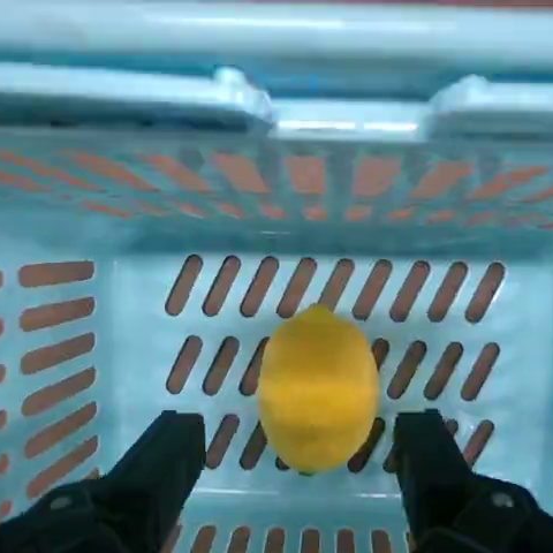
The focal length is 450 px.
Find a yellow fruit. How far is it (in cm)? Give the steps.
Location: (317, 386)
Endpoints: (304, 310), (331, 471)
Apparent size = √((331 - 304)² + (471 - 310)²) = 163 px
Physical size ≈ 8.0 cm
Depth = focal length · physical size / apparent size = 450 · 8.0 / 163 = 22.1 cm
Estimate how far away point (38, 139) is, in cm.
9.6
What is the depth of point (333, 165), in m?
0.115
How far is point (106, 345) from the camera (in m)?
0.249
